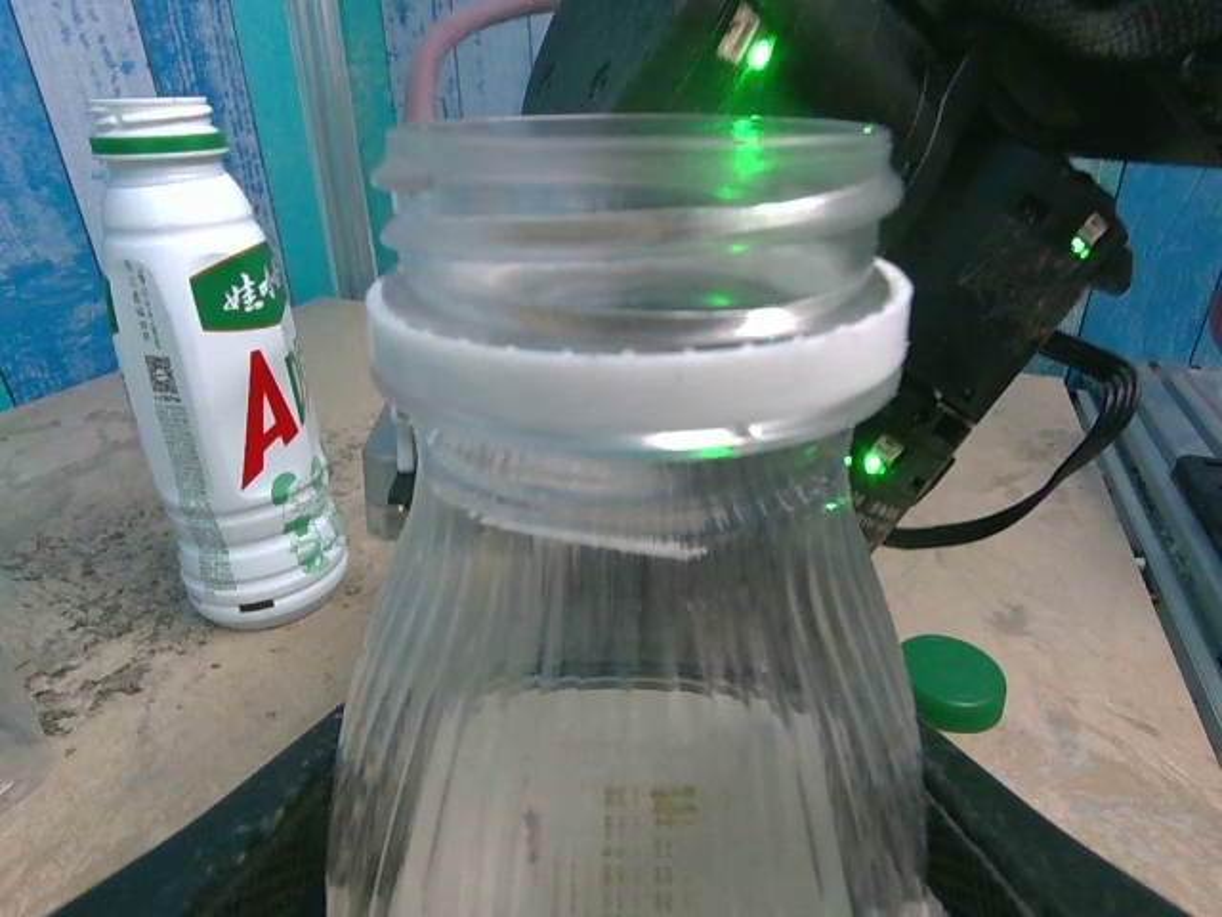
1. The table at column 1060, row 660 and the uncapped white labelled bottle at column 220, row 402: distance?
~33.1 cm
2. How long is the uncapped white labelled bottle please?
~19.7 cm
3. Checking: how far is the uncapped white labelled bottle from my camera right now?
~26.4 cm
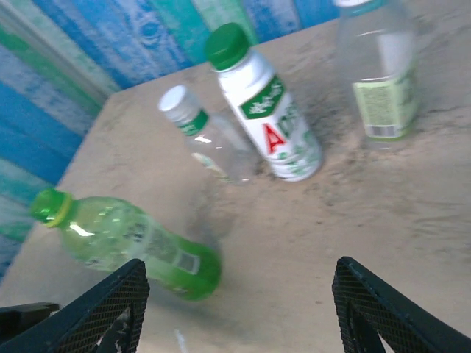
4. The dark green cap at column 226, row 44 and the white cap at column 175, row 99: distance?
~10.0 cm
5. Checking: how far is the white cap at column 175, row 99 from my camera right now?
~31.8 cm
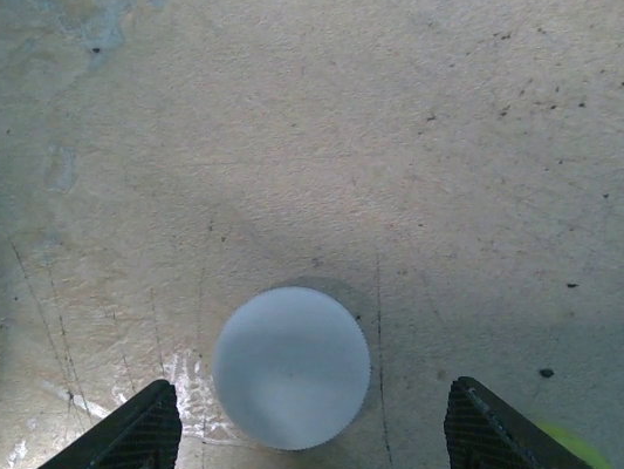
6. Checking: how far is the white cap from my camera right now?
~11.2 cm
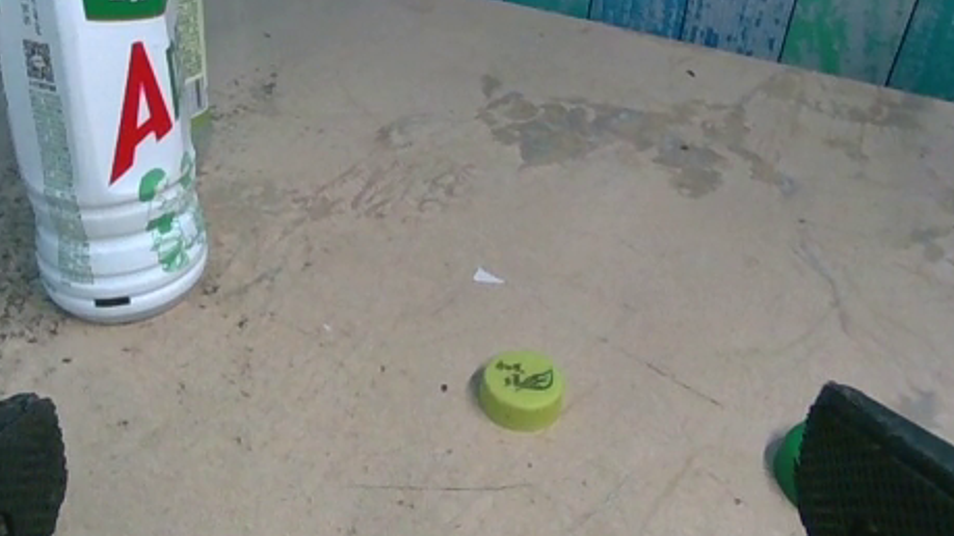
7. Checking: how far is the small white scrap from my camera right now?
~36.5 cm
